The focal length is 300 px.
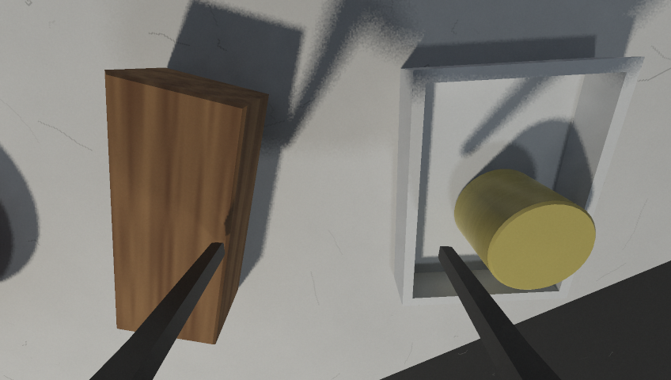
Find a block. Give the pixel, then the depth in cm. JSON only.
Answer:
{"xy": [179, 188], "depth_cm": 9.8}

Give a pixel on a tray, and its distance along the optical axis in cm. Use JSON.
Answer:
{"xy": [493, 136], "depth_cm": 12.6}

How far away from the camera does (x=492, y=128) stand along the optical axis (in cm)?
12.4

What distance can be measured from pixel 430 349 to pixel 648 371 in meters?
0.14

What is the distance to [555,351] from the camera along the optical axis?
0.18 metres

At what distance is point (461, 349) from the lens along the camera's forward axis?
18.1cm

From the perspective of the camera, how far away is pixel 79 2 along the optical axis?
0.11 metres

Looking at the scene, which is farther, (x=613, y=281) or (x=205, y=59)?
(x=613, y=281)

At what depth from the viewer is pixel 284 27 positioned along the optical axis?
112 millimetres

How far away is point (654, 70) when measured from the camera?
0.12 meters

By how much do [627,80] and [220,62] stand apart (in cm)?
14.5

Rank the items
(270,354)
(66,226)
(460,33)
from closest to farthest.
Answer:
(460,33) → (66,226) → (270,354)

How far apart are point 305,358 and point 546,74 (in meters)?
0.19

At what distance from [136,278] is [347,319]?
10.8 cm

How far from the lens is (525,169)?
5.19 inches

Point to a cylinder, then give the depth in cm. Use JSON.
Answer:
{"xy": [524, 229], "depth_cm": 10.4}

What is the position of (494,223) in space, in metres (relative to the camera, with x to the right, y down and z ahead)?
(0.057, 0.012, 0.107)

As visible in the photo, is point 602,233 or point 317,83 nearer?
point 317,83

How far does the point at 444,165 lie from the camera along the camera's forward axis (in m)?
0.13

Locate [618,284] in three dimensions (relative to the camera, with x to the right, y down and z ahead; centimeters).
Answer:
(15.3, 5.1, 16.2)
